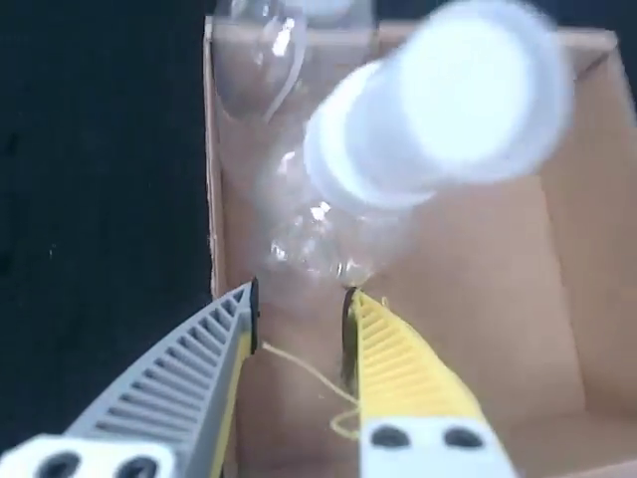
Of the cardboard box at [478, 330] and the spot at [204, 457], the one nearer the lens is the spot at [204, 457].
The distance of the cardboard box at [478, 330] from the spot at [209, 411] is about 142 millimeters.
A string stretched from the spot at [247, 364] to the spot at [93, 127] would measure 119 millimeters.
The camera sees the spot at [93, 127] at a depth of 194 millimeters.
Of the two, the spot at [373, 410] and the spot at [247, 364], the one nearest the camera is the spot at [373, 410].
Measured from the camera, the spot at [549, 165] is 211 millimeters away.
The estimated depth of the spot at [45, 225] from the camera is 181 millimeters.
The distance from the camera to the spot at [209, 411] is 88 millimeters.
